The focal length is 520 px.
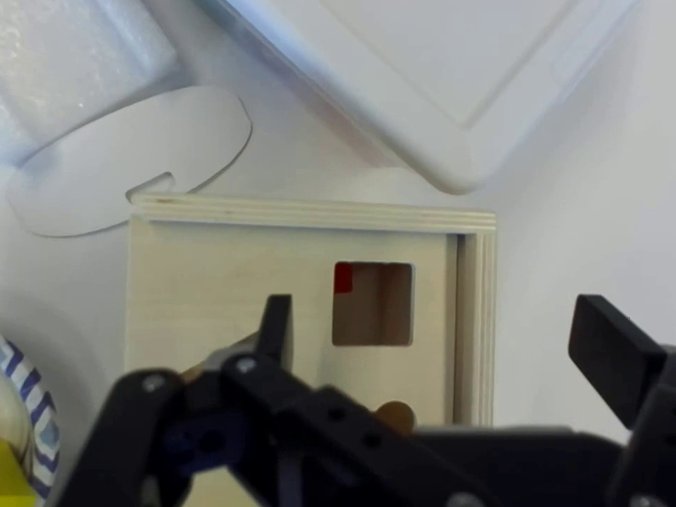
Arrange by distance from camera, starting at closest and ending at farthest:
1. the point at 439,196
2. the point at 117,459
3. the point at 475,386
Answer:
the point at 117,459, the point at 475,386, the point at 439,196

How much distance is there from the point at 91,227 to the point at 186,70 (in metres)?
0.11

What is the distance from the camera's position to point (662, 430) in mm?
88

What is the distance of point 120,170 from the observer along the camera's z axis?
0.31m

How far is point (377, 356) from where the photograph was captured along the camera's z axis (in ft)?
0.70

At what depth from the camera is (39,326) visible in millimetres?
302

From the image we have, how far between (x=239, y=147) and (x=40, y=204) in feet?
0.40

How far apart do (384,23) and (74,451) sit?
0.960 feet

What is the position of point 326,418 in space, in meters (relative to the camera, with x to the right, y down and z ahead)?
(-0.002, 0.029, 0.090)

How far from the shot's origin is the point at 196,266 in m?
0.19

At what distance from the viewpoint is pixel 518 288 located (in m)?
0.38

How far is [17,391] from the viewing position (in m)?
0.27

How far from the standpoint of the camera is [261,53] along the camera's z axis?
331mm

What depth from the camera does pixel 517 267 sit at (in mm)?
374

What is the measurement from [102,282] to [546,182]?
1.016 ft

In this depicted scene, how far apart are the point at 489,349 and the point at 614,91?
0.28m

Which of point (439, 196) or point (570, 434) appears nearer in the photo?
point (570, 434)

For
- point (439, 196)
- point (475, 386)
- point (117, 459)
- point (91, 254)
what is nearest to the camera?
point (117, 459)

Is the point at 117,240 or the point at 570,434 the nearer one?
the point at 570,434

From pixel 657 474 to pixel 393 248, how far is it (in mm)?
143

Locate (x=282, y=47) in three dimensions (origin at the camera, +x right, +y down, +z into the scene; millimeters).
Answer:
(-25, -91, 229)

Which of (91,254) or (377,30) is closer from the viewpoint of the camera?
(377,30)

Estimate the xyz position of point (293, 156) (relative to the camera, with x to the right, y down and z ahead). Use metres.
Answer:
(-0.029, -0.063, 0.336)
